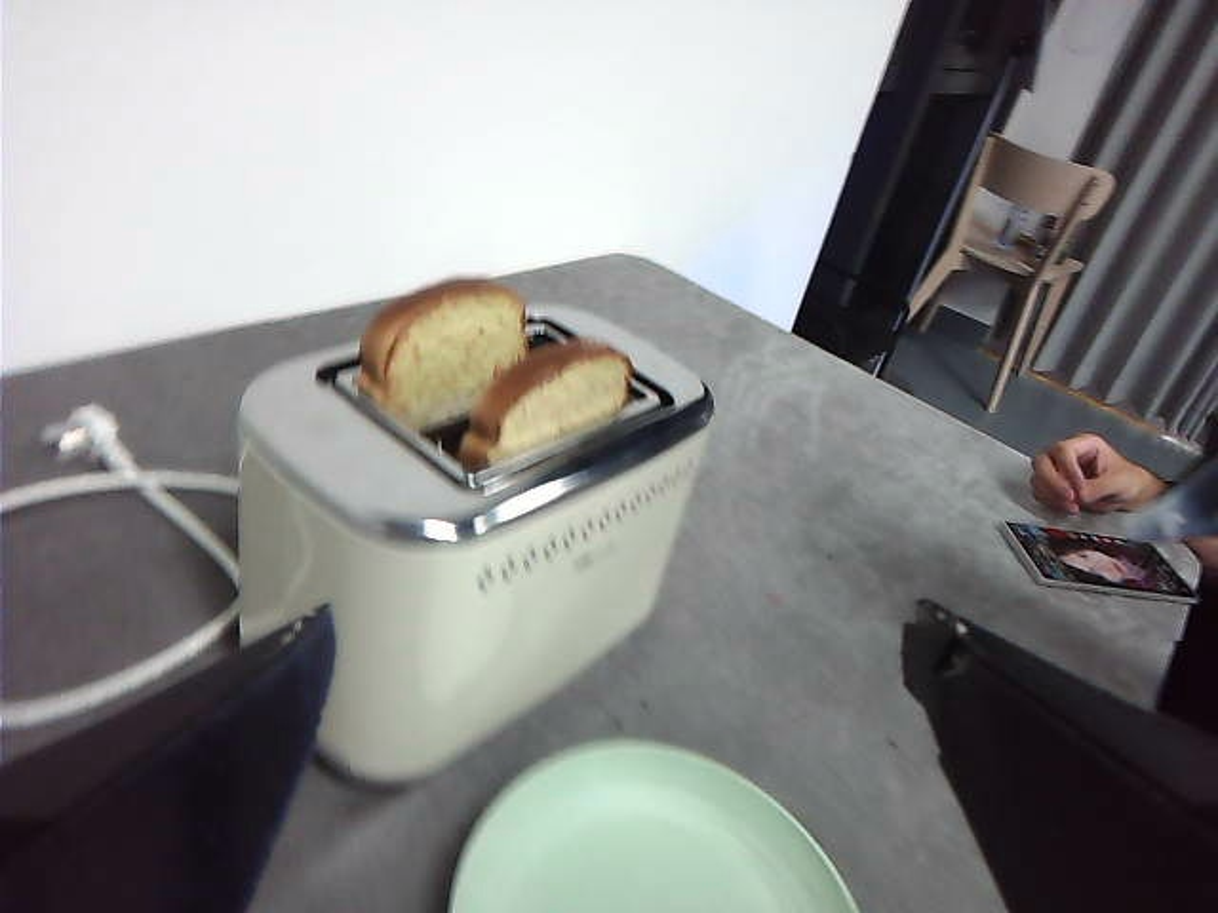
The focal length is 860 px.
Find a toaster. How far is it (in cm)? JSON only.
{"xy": [476, 571], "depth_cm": 38.0}
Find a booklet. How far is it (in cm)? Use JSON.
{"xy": [1100, 560], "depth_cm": 78.5}
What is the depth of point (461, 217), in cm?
96.7
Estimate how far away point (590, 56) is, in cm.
98.3
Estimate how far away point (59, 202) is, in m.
0.645
